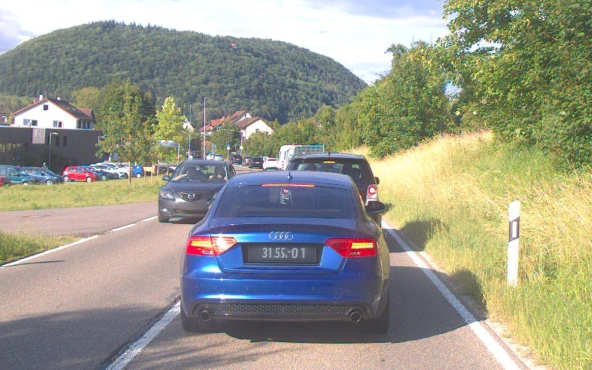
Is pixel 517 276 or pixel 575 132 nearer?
pixel 517 276

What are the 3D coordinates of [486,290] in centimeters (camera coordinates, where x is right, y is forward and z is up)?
(217, 923, -114)

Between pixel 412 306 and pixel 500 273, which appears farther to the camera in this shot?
pixel 500 273

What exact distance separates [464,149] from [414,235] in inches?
1070

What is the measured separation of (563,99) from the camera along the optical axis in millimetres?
17114

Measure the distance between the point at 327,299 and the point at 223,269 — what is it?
85 centimetres

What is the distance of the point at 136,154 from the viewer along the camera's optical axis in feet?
195

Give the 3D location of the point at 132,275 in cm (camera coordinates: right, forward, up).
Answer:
(-209, 1082, -111)

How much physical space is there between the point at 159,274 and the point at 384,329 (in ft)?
16.0

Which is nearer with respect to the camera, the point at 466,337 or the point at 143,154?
the point at 466,337

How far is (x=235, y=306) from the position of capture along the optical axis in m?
6.53

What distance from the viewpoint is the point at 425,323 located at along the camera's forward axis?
776 centimetres

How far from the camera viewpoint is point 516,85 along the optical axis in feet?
84.0

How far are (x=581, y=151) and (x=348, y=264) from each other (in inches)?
486

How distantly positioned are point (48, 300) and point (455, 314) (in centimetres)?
427

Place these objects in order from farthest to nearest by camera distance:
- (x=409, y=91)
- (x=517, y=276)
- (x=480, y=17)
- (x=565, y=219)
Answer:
(x=409, y=91), (x=480, y=17), (x=565, y=219), (x=517, y=276)

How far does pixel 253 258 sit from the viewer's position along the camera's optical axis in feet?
21.5

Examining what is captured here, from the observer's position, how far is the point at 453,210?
19897 millimetres

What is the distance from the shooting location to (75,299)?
8982 millimetres

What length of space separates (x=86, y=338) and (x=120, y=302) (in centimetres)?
174

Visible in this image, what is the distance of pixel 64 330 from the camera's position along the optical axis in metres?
7.48

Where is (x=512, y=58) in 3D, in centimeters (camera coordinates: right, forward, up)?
(614, 2273, 340)

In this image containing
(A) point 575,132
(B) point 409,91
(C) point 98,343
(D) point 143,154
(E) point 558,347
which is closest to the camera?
(E) point 558,347
